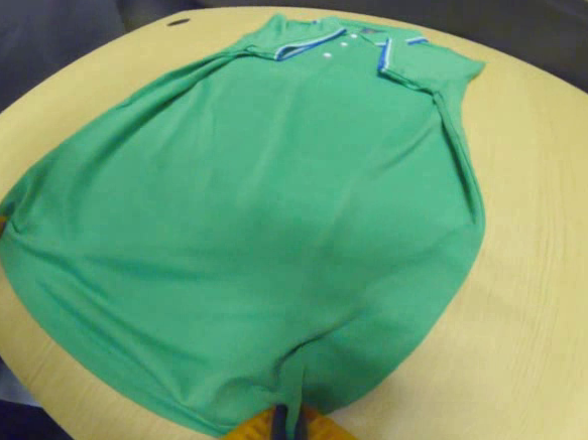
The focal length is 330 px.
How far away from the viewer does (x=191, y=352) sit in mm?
142

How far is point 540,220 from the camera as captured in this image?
0.183 meters

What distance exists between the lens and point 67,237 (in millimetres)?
194

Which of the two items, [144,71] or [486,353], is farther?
[144,71]

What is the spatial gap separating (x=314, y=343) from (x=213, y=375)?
0.171ft

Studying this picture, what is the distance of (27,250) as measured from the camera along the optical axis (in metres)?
0.188

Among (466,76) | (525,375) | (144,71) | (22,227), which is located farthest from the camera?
(144,71)

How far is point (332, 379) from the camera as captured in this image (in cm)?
13.1

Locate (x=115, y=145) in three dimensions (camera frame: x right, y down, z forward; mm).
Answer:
(-156, -82, 250)

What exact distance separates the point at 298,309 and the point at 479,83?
380 millimetres

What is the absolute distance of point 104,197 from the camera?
0.705 ft

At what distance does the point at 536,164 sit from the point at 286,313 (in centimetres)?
25.4

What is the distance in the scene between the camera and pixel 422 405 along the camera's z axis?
120mm

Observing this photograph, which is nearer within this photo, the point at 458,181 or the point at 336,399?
the point at 336,399

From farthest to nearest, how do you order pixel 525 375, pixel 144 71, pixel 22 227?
pixel 144 71 > pixel 22 227 > pixel 525 375

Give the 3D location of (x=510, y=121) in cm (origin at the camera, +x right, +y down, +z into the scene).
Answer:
(22.0, -12.8, 26.3)

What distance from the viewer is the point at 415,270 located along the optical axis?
0.532 ft

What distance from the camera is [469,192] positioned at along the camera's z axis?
19.5 centimetres

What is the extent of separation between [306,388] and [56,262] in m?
0.192

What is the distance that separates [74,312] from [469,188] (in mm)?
274

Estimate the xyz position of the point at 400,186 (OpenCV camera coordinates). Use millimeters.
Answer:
(69, -26, 201)

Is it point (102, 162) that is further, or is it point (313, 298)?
point (102, 162)

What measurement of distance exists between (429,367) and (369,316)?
43mm
